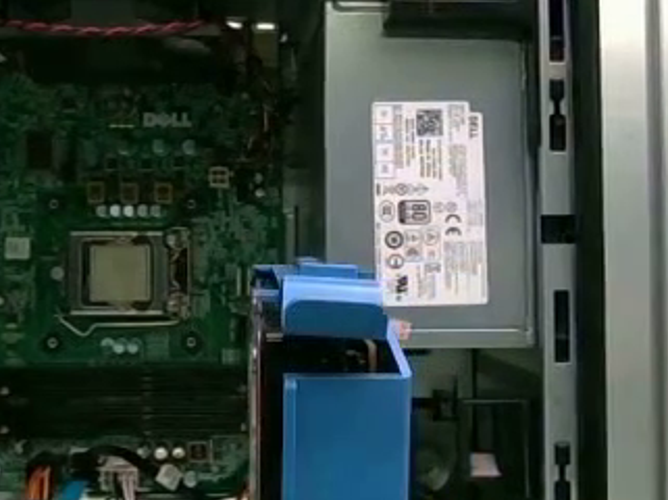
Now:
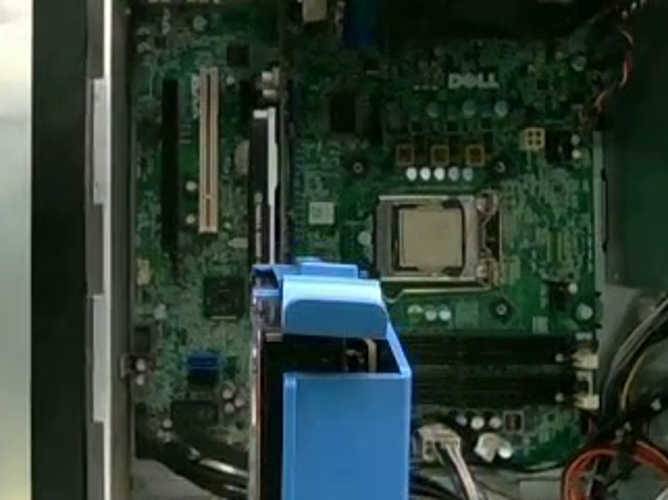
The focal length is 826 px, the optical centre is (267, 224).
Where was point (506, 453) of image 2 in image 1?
[191, 482]
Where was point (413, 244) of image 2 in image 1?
[102, 279]
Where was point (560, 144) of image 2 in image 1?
[251, 182]
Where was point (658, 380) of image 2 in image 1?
hidden
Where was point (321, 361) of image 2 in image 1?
on the gripper
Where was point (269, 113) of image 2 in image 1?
out of view
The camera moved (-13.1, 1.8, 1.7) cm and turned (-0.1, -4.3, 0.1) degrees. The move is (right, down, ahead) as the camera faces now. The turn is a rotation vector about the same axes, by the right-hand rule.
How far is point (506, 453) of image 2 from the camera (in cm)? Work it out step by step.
Same point in image 1: (191, 482)
Lens distortion: small
Corrected for the turn = (191, 482) rotated by (0.1, 4.3, -0.1) degrees = (254, 479)
Parallax in x = 254 - 506 = -252 px
Pixels from centre = 254 - 267 = -13 px
Depth = (focal length * move right - pixels from centre * move ahead) / parallax = (826 * (-13.1) - (-13) * 1.7) / (-252) = (-10820.6 - (-22.1)) / (-252) = -10798.5 / (-252) = 42.9 cm
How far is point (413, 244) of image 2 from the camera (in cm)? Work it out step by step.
Same point in image 1: (102, 279)
Lens distortion: small
Corrected for the turn = (102, 279) rotated by (0.1, 4.3, -0.1) degrees = (166, 277)
Parallax in x = 166 - 413 = -247 px
Pixels from centre = 166 - 267 = -101 px
Depth = (focal length * move right - pixels from centre * move ahead) / parallax = (826 * (-13.1) - (-101) * 1.7) / (-247) = (-10820.6 - (-171.7)) / (-247) = -10648.9 / (-247) = 43.1 cm
